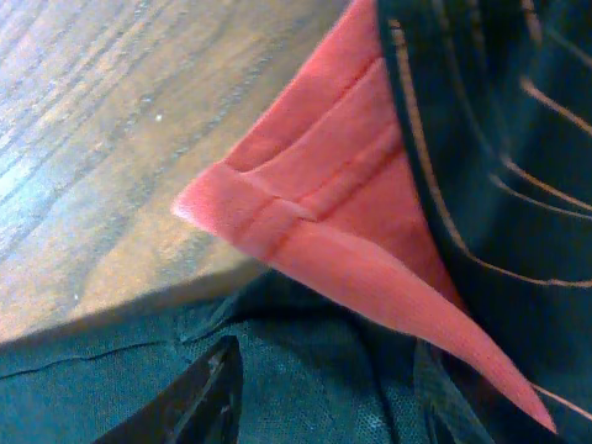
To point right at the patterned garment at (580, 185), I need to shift 53 millimetres right and 43 millimetres up.
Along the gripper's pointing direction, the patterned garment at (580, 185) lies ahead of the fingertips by 8 millimetres.
